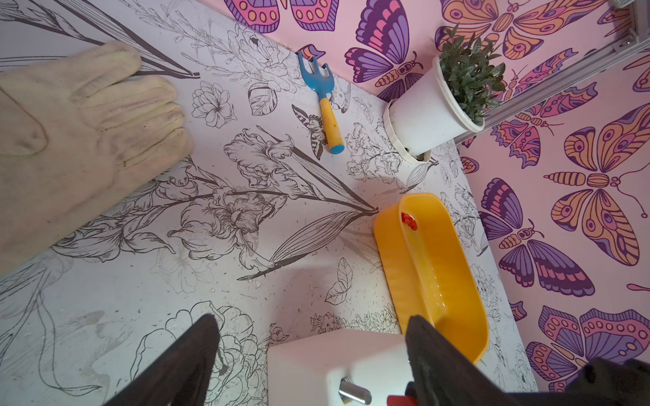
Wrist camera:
Does the yellow handle lie closer than 20 cm to the tips of the claw? Reply YES or NO.

NO

Sideways adjustment for the cream fabric glove, in centimeters?

Estimate: 20.1 cm to the left.

What is the projected distance from the fingertips to the cream fabric glove along the approach direction, in centimeters?

Estimated 14.8 cm.

In the wrist camera's image, what's the vertical gap between the cream fabric glove and the gripper's pointing direction, in centimeters?

Nudge it 4.4 cm up.

